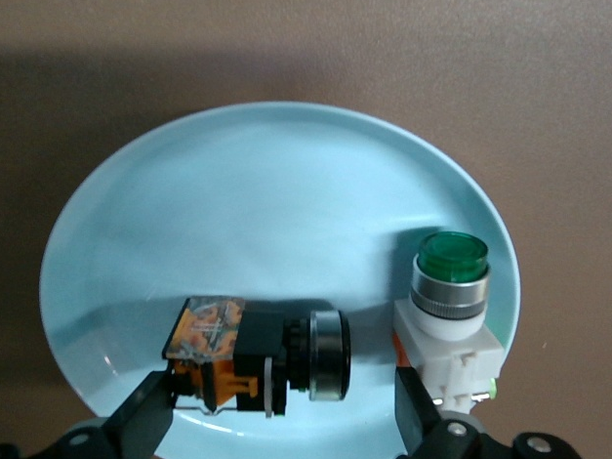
The camera is separated from the orange switch at 256,352 by 0.13 m.
The vector from the orange switch at 256,352 to the spot at 599,293 has a length of 0.15 m.
Judging by eye, the pale blue plate at 266,199 is 0.14 m from the camera.
